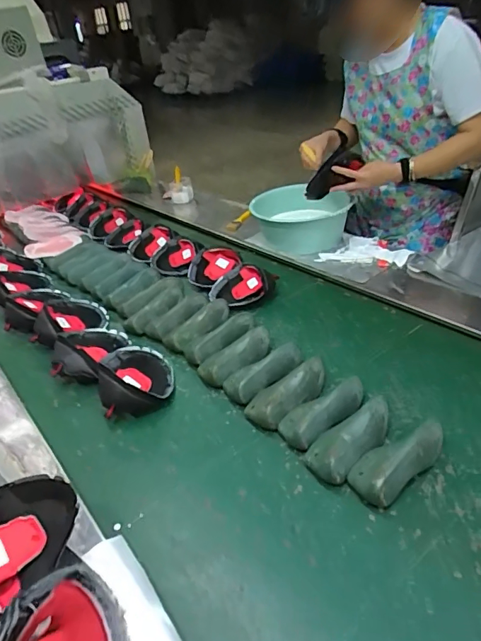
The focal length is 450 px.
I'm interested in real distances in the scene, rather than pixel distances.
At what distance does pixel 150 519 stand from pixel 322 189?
1.027 metres

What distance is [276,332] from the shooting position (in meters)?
1.052

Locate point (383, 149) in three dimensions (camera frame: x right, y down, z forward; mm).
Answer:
(427, -511, 1361)

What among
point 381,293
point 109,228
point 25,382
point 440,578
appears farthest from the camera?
point 109,228

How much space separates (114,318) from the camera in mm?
1231

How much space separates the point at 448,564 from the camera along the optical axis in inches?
23.19

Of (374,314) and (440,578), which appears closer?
(440,578)

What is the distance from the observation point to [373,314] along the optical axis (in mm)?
1099

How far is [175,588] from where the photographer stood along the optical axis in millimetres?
607

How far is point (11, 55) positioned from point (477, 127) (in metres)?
2.312

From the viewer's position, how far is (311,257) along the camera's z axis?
135.4 centimetres

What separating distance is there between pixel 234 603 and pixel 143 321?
0.703m

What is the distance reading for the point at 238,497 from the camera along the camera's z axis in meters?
0.705

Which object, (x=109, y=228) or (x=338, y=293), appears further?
(x=109, y=228)

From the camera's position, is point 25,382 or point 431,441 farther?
point 25,382

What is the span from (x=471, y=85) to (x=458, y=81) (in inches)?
1.30

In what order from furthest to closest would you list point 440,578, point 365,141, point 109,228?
point 109,228 → point 365,141 → point 440,578

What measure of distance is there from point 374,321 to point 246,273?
381 millimetres

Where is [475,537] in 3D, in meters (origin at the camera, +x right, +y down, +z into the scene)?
(0.318, 0.293, 0.614)

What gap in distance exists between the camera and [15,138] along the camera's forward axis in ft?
5.913

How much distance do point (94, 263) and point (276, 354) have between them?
2.559ft

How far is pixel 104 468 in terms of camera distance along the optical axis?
78.6 cm

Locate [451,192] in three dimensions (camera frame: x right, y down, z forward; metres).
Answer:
(0.629, -0.383, 1.354)
